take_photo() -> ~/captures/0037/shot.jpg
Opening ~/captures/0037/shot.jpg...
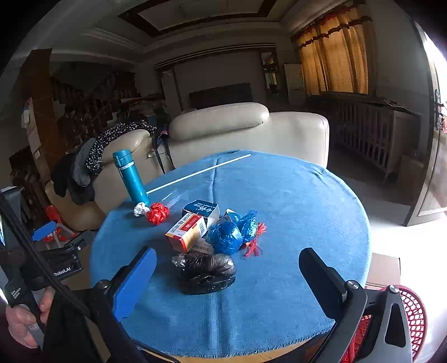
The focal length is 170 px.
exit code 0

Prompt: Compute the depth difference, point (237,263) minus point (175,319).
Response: 90 mm.

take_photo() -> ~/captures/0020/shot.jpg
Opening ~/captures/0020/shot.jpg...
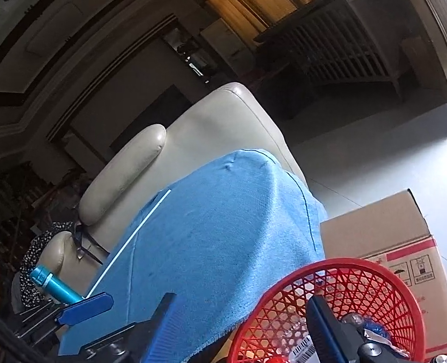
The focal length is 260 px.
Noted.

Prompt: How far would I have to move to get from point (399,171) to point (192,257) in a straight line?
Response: 1105 mm.

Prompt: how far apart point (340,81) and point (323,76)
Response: 224 mm.

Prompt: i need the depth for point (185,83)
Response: 4631 mm.

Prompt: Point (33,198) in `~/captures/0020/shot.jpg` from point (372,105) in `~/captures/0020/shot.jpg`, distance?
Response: 4902 mm.

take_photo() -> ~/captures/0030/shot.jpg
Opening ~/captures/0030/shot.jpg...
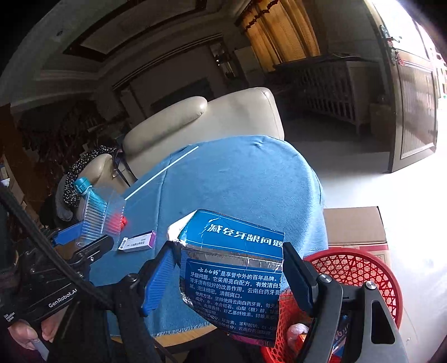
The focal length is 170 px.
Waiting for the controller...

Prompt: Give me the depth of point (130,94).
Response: 3518 mm.

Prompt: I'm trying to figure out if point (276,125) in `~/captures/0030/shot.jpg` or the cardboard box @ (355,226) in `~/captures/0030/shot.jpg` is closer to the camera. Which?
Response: The cardboard box @ (355,226) in `~/captures/0030/shot.jpg`.

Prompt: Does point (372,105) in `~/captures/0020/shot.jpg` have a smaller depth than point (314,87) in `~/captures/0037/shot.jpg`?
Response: Yes.

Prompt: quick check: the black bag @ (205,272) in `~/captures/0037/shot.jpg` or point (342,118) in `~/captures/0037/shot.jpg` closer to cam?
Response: The black bag @ (205,272) in `~/captures/0037/shot.jpg`.

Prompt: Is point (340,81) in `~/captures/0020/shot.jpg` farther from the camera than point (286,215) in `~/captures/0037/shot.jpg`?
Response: Yes.

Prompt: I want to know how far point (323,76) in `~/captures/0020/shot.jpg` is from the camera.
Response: 2227 mm.

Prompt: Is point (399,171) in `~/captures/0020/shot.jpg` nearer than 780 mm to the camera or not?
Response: No.

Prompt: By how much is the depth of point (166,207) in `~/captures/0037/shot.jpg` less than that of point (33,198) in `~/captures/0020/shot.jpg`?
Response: 3167 mm.

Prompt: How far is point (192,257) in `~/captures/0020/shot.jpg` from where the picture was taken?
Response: 462 mm.

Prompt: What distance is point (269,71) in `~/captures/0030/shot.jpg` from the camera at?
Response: 3223 mm.

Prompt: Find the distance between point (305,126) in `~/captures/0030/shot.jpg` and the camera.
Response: 1985 mm.

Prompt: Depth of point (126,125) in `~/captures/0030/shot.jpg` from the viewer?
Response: 3362 mm.

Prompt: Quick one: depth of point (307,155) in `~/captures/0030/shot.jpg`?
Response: 1499 mm.

